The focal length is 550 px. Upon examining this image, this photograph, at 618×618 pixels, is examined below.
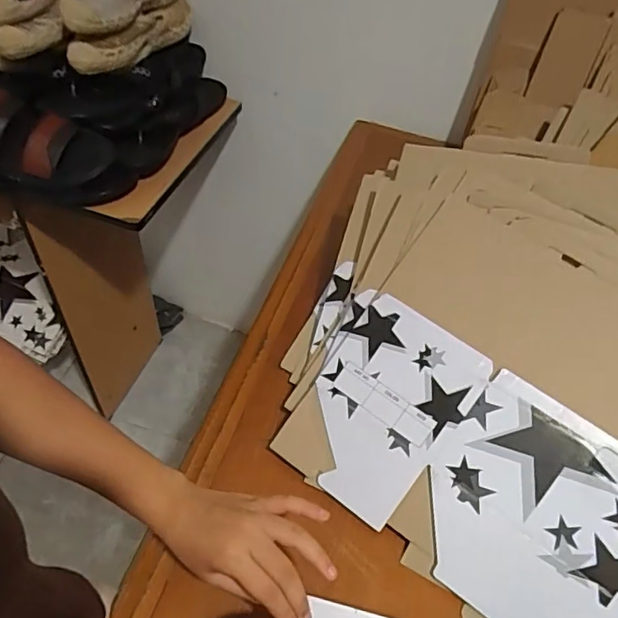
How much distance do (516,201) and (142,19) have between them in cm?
63.2

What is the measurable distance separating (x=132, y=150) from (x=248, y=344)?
39.5 cm

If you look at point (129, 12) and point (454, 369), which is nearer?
point (454, 369)

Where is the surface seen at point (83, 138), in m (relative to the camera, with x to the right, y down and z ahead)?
(-0.311, -0.229, 0.796)

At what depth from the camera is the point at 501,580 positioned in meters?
0.477

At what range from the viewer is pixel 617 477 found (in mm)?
474

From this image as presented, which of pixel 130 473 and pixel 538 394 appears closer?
pixel 130 473

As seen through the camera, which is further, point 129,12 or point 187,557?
point 129,12

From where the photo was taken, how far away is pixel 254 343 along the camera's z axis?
681 mm

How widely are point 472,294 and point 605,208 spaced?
0.519ft

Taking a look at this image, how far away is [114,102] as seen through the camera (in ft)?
2.853

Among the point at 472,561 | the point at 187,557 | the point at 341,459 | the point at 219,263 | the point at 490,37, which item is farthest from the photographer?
the point at 219,263

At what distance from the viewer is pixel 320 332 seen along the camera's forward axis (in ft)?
2.100

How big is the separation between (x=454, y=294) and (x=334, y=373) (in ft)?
0.500

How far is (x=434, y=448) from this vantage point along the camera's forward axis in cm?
51.8

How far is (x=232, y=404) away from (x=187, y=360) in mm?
919

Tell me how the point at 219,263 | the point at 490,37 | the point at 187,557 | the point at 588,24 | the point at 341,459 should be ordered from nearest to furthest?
the point at 187,557
the point at 341,459
the point at 588,24
the point at 490,37
the point at 219,263

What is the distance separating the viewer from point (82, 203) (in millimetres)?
822

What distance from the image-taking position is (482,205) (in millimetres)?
589

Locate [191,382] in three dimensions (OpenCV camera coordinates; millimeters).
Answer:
(-314, 202, 1444)

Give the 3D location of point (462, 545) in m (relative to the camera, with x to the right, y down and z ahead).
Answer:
(0.146, 0.227, 0.494)

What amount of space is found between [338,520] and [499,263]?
0.311 m

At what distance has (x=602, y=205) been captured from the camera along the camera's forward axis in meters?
0.574
